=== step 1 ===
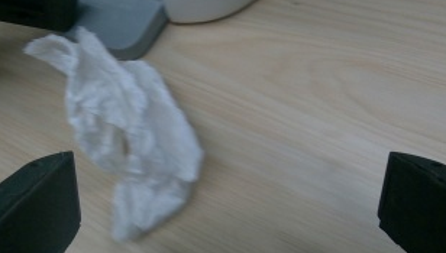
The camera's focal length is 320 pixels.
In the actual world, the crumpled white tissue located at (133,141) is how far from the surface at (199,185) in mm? Around 36 mm.
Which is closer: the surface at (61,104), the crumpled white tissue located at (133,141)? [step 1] It looks like the crumpled white tissue located at (133,141) is nearer.
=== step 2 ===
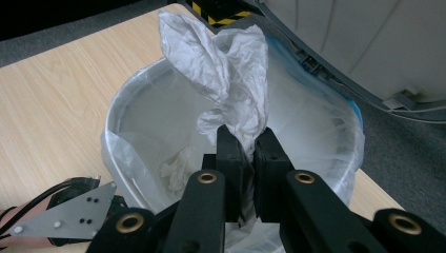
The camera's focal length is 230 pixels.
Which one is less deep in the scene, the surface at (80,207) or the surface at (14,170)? Closer: the surface at (80,207)
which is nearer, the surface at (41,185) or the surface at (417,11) Should be the surface at (417,11).
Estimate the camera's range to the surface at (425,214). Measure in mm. I'd estimate 1144 mm.
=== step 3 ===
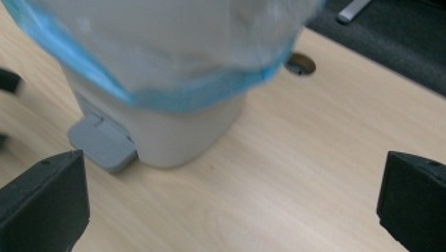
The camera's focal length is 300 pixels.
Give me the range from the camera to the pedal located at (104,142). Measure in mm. Around 292 mm.
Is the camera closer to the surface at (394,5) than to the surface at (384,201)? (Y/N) N
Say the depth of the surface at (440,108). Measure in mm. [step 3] It's 433 mm away.
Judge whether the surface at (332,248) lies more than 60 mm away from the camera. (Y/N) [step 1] Y
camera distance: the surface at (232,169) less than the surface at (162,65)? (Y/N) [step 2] Y
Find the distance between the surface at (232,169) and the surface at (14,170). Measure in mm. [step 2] approx 458 mm
